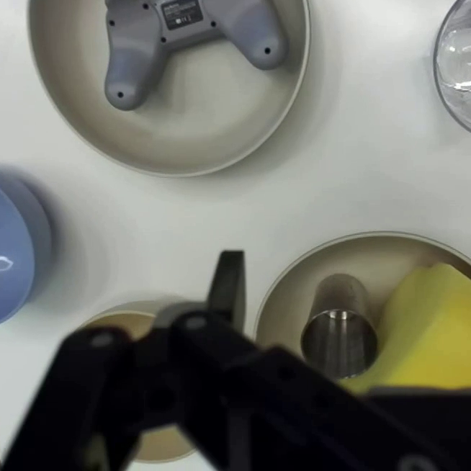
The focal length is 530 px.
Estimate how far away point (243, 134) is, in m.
0.436
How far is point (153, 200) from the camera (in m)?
0.492
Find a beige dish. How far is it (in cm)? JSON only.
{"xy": [212, 111], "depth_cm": 45.0}
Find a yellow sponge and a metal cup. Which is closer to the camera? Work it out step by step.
Yellow sponge: pixel (452, 335), depth ≈ 35.2 cm
Metal cup: pixel (337, 336), depth ≈ 41.5 cm
Depths: 35.2 < 41.5
Closer to the camera: yellow sponge
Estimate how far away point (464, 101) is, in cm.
43.1
